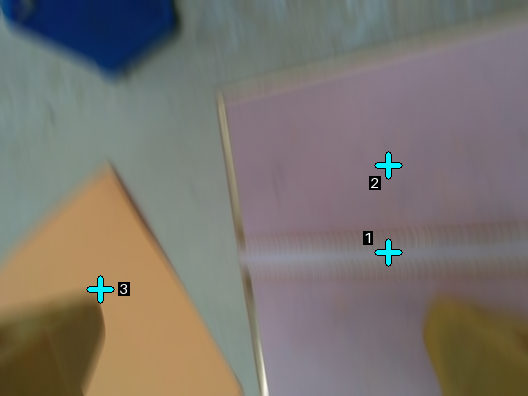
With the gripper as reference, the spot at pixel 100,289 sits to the left.
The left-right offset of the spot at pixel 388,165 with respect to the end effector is 0.04 meters to the right.
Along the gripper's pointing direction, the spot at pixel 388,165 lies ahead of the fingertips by 0.02 meters.
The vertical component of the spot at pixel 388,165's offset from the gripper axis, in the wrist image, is 0.04 meters up.
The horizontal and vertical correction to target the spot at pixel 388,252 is 0.04 meters to the right and 0.01 meters up.
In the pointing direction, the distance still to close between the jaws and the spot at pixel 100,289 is 0.11 meters.
